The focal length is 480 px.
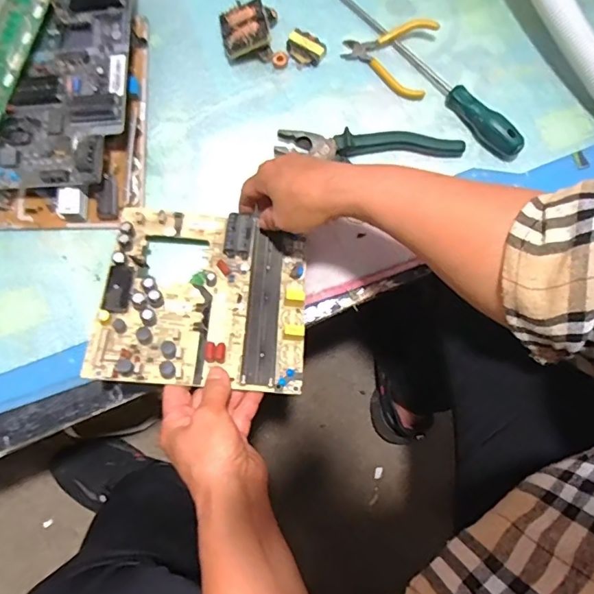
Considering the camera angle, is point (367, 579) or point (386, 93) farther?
point (367, 579)

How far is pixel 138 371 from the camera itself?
40.6 centimetres

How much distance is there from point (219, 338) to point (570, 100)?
1.530 feet

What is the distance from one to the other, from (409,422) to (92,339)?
439 mm

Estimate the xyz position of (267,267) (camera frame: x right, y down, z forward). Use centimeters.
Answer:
(-2.9, -2.9, 46.8)

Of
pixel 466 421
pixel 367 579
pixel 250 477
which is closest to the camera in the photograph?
pixel 250 477

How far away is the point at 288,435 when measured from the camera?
2.435ft

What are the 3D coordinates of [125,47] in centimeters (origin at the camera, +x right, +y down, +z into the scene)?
(-17.4, -25.3, 48.4)

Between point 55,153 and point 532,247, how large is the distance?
1.426 ft

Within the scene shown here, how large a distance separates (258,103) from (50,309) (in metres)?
0.31

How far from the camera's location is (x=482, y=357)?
38.9 cm

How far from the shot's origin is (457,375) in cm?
41.7

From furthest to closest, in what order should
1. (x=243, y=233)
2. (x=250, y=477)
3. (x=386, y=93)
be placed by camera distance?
1. (x=386, y=93)
2. (x=243, y=233)
3. (x=250, y=477)

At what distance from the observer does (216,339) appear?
43.3 centimetres

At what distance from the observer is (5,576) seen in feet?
2.33

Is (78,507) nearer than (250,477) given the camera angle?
No

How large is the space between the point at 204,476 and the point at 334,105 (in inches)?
15.75

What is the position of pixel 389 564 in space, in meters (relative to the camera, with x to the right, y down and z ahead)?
(0.140, 0.405, 0.723)

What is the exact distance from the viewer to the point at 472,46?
53.3 cm

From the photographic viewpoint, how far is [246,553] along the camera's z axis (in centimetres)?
31.1

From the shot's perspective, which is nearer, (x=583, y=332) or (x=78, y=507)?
(x=583, y=332)

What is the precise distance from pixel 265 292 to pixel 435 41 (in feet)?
1.12

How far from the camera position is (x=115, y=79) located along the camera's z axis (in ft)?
1.57
